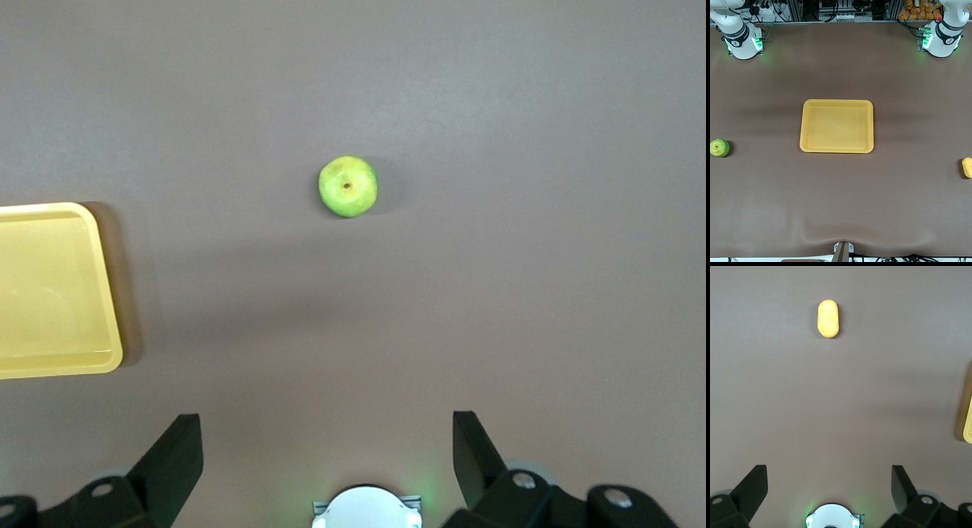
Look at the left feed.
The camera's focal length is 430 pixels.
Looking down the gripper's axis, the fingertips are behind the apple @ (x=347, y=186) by 15.7 inches.
